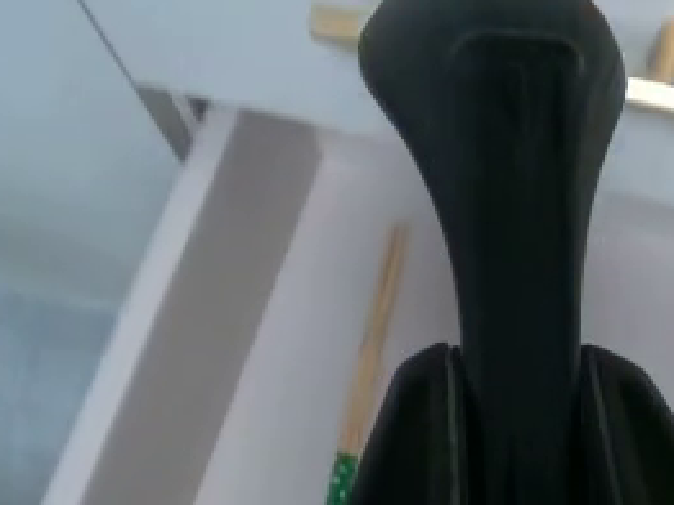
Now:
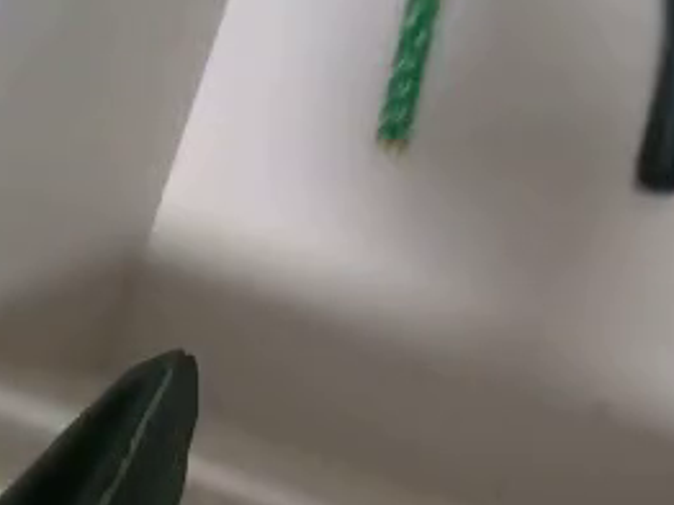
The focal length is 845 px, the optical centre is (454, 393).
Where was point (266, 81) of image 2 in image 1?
out of view
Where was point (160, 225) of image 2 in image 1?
out of view
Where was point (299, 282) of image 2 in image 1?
out of view
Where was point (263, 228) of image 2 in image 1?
out of view
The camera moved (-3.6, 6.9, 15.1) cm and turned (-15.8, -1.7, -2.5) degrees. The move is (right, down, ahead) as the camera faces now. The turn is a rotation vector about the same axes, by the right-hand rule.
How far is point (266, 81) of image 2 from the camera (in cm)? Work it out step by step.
Match in image 1: out of view, so can't triangulate
Depth by eye ≈ 38.3 cm
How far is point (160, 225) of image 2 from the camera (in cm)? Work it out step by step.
Match in image 1: out of view, so can't triangulate
Depth by eye ≈ 38.4 cm
